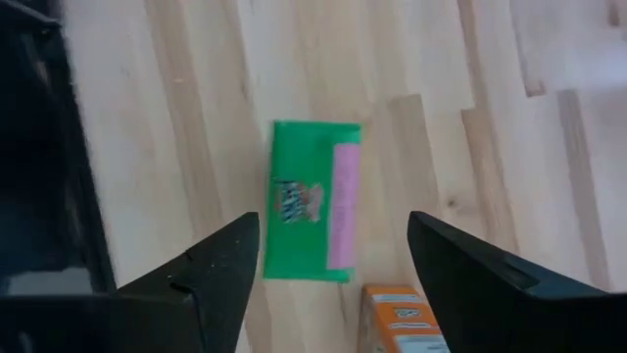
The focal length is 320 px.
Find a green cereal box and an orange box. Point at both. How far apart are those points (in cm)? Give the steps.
Green cereal box: at (313, 227), depth: about 14.1 cm
Orange box: at (406, 319), depth: about 20.9 cm
Offset across the image: about 9.4 cm
Depth offset = 20.9 - 14.1 = 6.8 cm
Straight-line distance = sqrt(offset across the image^2 + depth offset^2) = sqrt(9.4^2 + 6.8^2) = 11.6 cm
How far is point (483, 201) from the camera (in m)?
0.266
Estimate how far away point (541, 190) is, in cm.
26.6
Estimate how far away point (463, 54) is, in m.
0.262
